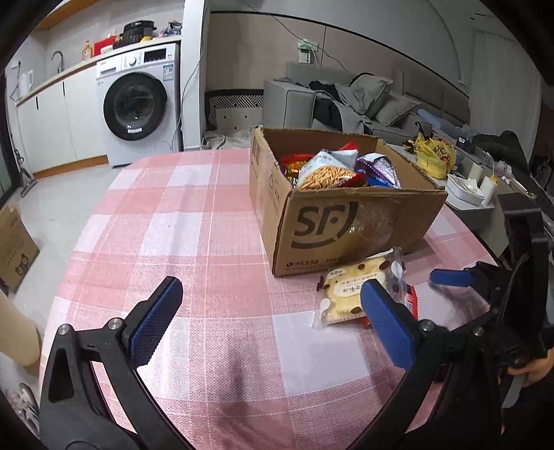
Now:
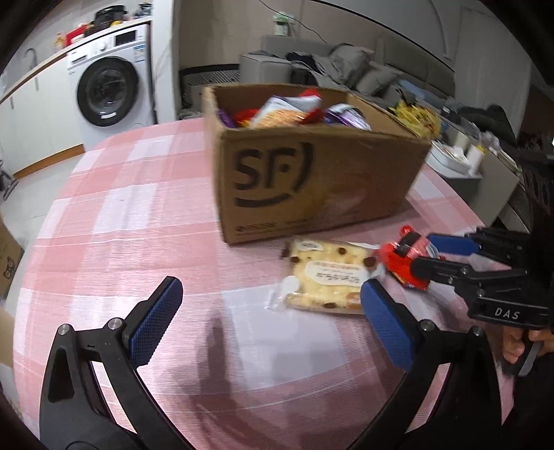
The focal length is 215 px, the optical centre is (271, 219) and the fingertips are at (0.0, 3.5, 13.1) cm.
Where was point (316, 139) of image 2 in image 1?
[361, 198]
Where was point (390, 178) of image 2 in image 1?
[409, 225]
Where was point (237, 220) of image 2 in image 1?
[289, 258]
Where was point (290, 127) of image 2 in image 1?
[342, 189]
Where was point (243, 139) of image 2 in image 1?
[307, 198]
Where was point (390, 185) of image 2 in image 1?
[411, 229]
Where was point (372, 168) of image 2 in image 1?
[398, 217]
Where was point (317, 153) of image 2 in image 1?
[359, 208]
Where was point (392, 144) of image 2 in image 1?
[417, 198]
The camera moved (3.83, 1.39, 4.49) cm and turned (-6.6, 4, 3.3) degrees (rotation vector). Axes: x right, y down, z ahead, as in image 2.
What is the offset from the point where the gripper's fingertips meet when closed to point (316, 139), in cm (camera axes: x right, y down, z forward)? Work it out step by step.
Match in image 1: (361, 198)
Lens distortion: too large to triangulate
Estimated depth ~ 16.6 cm
Right of the camera ~ 3.8 cm
Down from the camera ~ -6.6 cm
Offset = (right, down, depth) - fingertips = (3.8, -6.6, 16.6) - (0.0, 3.5, 13.1) = (3.8, -10.1, 3.5) cm
Would closing now pinch that exact spot? no
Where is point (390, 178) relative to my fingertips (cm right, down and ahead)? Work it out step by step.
Match in image 1: (409, 225)
Lens distortion: too large to triangulate
Estimated depth ~ 23.3 cm
Right of the camera ~ 14.7 cm
Down from the camera ~ -5.0 cm
Offset = (right, down, depth) - fingertips = (14.7, -5.0, 23.3) - (0.0, 3.5, 13.1) = (14.7, -8.5, 10.2) cm
Would closing now pinch that exact spot? no
